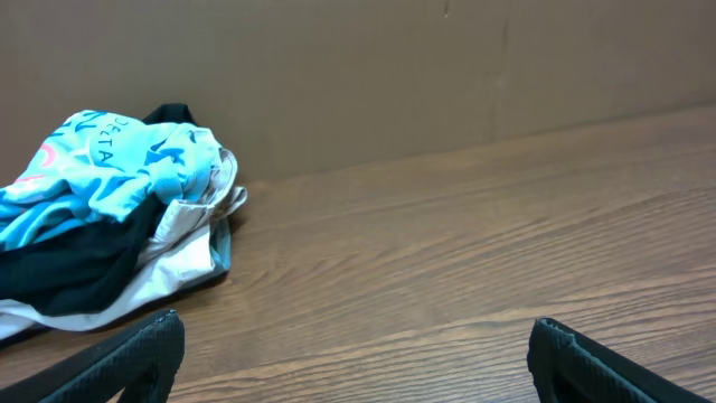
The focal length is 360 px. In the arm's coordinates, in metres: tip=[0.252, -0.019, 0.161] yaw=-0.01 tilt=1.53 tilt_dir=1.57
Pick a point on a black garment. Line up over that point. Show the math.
Black garment: pixel (68, 273)
Where the gripper would land: below the picture
Error right in the picture ~ -0.263 m
Error up in the picture ~ 0.174 m
Picture right, in the arm's axes = (cos(yaw), sin(yaw)) = (cos(-0.01), sin(-0.01)) = (1.000, -0.010)
Picture up, in the arm's axes = (-sin(yaw), cos(yaw)) = (0.010, 1.000)
Move = error right * picture right + error up * picture up = -0.263 * (1.000, -0.010) + 0.174 * (0.010, 1.000) = (-0.261, 0.177) m
Goal = tip + move = (0.252, -0.019) + (-0.261, 0.177) = (-0.009, 0.158) m
Distance to move = sqrt((-0.261)**2 + 0.177**2) = 0.315 m
Already lined up (within 0.02 m)? 0.315 >= 0.02, so no
